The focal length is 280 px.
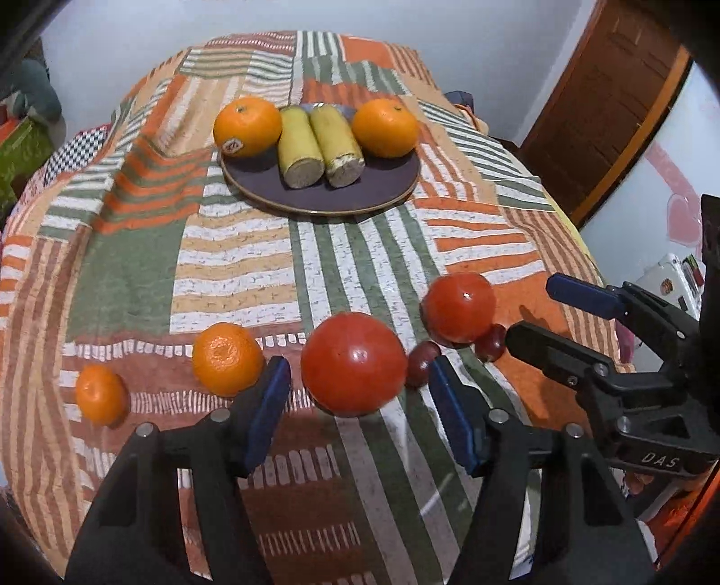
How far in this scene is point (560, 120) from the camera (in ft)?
4.299

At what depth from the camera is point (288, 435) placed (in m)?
0.118

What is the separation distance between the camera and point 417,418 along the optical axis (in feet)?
0.431

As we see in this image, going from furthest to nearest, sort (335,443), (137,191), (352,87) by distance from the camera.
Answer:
(352,87)
(137,191)
(335,443)

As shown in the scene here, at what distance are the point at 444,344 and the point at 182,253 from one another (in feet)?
0.621

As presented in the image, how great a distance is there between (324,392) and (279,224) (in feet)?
0.429

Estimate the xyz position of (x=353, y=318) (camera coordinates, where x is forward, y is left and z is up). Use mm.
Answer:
(121, 3, -12)

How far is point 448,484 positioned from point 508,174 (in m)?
0.383

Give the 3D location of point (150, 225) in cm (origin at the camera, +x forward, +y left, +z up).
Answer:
(17.7, 17.6, 5.4)

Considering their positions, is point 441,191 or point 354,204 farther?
point 441,191

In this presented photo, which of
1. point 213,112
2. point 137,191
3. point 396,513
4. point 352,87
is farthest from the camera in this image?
point 352,87

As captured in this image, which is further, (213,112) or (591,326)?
(213,112)

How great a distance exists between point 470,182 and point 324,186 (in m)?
0.154

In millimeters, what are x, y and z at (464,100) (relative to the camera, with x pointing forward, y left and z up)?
(1137, -551, 1008)

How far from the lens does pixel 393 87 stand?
40.1 cm

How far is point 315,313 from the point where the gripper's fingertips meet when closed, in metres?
0.045

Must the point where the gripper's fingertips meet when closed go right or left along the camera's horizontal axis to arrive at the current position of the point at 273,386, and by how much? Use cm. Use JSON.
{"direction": "left", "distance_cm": 3.1}

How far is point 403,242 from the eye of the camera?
206mm

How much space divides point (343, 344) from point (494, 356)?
10.3 centimetres

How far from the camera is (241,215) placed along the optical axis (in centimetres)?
19.6

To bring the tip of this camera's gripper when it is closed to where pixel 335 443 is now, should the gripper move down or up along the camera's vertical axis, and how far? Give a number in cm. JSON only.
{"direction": "down", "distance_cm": 3.9}

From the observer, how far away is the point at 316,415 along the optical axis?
12.9cm

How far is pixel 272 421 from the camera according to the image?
0.085 metres

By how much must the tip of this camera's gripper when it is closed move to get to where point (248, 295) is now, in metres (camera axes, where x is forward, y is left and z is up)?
(0.030, 0.069, 0.032)

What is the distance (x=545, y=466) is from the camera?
0.057m

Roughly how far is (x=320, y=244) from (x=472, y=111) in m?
1.532

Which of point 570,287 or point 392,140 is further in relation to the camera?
point 392,140
